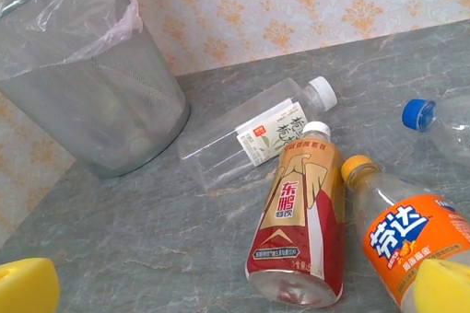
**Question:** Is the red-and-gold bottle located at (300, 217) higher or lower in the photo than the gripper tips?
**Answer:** The red-and-gold bottle located at (300, 217) is higher in the photo.

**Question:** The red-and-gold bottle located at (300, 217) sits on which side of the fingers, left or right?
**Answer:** Hmm, right.

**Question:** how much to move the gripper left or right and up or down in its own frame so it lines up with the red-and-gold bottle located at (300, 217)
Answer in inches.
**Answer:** It's 2.0 inches right and 4.1 inches down.

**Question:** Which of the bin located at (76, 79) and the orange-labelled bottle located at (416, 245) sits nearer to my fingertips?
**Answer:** I'd say the orange-labelled bottle.

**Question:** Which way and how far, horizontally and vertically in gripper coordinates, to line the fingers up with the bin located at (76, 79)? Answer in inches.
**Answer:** The gripper should go 8.2 inches left and 2.4 inches down.

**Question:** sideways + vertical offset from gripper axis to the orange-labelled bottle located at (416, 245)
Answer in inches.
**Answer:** Move 4.3 inches right and 3.2 inches down.

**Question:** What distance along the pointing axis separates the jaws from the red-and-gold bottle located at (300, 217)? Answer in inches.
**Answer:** I'd say 6.2 inches.

